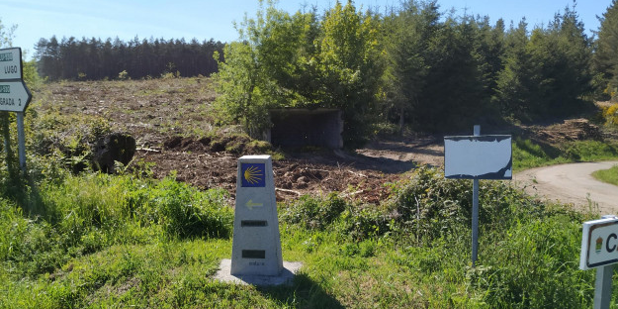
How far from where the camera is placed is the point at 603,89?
5970 centimetres

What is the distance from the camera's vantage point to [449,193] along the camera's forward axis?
7.93 m

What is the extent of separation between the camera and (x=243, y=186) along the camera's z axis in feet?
19.2

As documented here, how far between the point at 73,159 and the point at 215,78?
582 inches

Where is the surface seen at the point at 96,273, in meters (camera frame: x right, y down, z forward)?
(-2.37, 1.33, 5.75)

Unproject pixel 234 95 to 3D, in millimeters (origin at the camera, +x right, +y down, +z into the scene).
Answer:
(-3239, -2569, 22517)

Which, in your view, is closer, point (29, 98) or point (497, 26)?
point (29, 98)

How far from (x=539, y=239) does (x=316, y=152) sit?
52.9ft

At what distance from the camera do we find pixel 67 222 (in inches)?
294

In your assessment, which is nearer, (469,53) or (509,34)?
(469,53)

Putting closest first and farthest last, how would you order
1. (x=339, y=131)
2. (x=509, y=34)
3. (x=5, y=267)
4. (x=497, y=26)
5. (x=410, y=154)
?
(x=5, y=267), (x=339, y=131), (x=410, y=154), (x=509, y=34), (x=497, y=26)

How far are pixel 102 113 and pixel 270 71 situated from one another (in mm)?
9322

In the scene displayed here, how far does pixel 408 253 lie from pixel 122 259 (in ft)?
11.5

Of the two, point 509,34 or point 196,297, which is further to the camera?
point 509,34

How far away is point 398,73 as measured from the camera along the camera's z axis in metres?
34.4

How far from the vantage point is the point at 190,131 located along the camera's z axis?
22.8m

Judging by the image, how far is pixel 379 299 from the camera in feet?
17.2

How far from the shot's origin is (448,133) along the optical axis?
37.3m

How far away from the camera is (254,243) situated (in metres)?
5.89

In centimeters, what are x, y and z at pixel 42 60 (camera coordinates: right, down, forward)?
(-2770, -970, 5349)

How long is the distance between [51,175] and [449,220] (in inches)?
288

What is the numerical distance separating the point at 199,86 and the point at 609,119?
32.0 meters

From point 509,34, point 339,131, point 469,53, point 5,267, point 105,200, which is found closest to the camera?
point 5,267
